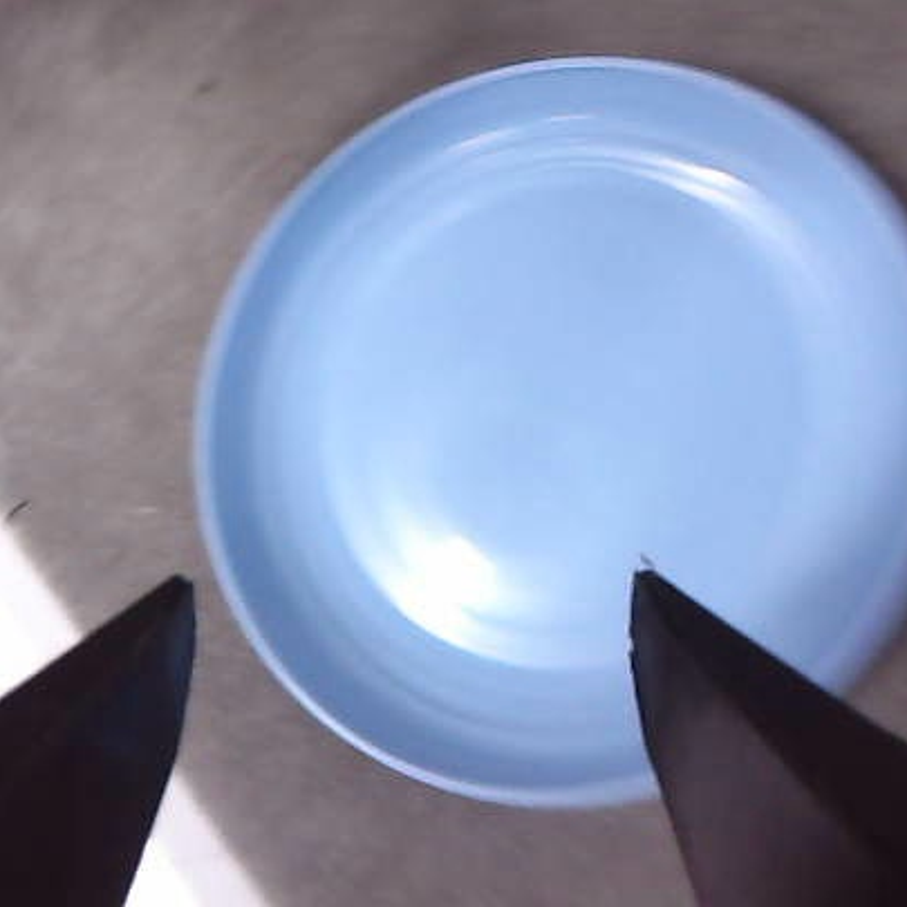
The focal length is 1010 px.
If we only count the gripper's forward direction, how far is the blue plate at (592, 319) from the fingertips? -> 16.7 cm
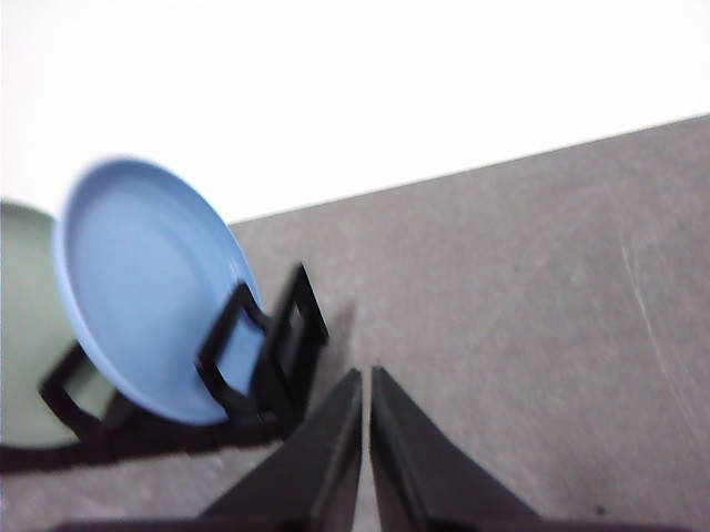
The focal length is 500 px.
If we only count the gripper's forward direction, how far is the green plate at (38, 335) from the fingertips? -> 25.8 cm
